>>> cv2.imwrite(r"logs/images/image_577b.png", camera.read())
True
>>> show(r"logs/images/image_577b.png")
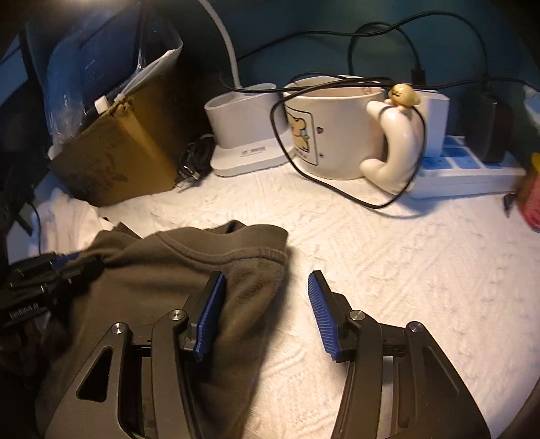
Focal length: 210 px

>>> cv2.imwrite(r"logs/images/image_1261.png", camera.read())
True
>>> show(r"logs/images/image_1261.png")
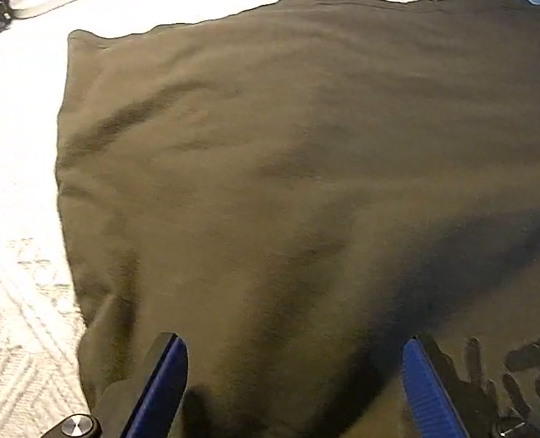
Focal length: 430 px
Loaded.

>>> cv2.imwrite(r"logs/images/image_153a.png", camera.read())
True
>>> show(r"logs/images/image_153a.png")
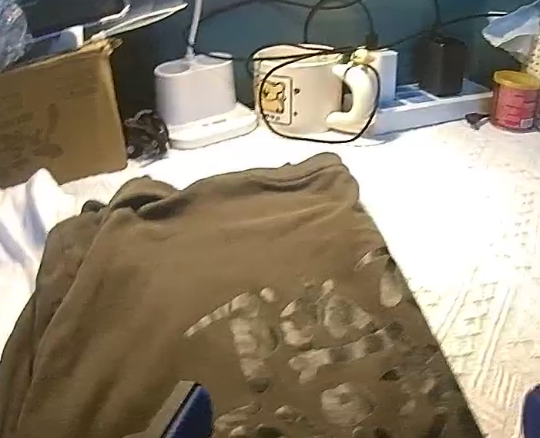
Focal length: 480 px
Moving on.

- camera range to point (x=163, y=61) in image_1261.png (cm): 25
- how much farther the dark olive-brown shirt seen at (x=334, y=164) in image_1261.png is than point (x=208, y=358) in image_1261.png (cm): 6
